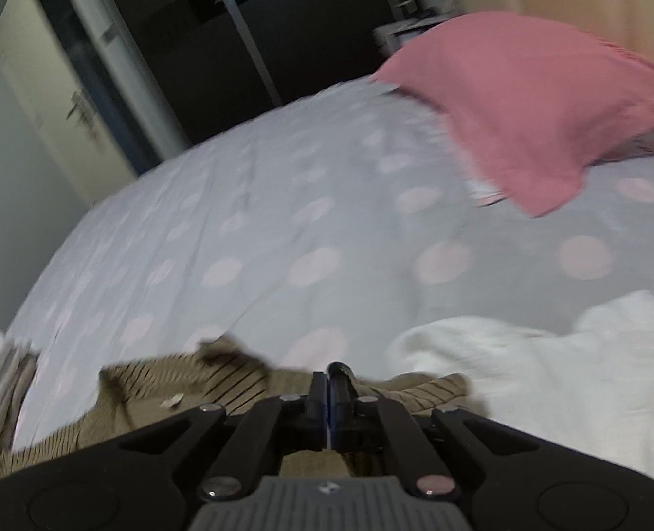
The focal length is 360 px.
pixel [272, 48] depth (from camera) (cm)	181.5
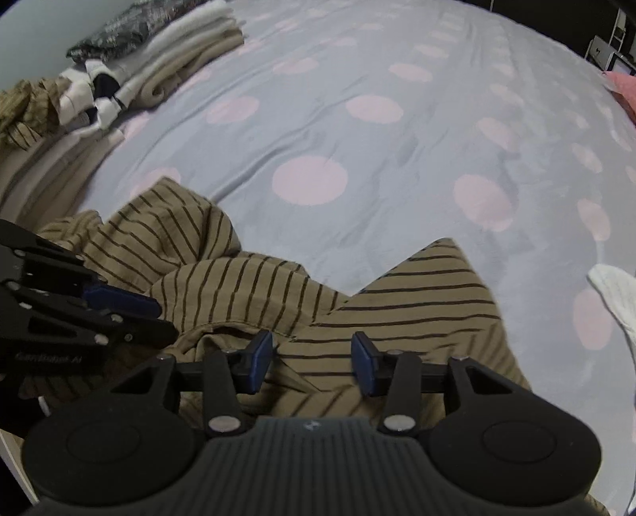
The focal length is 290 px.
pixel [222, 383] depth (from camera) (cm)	7.5
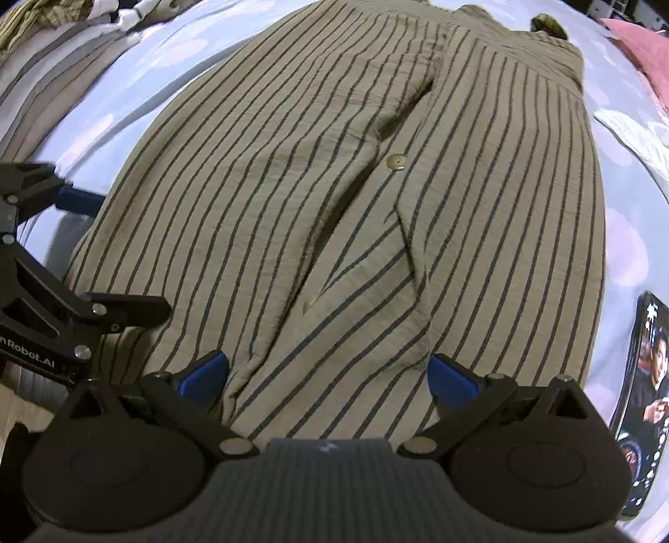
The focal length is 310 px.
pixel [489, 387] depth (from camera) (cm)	7.7
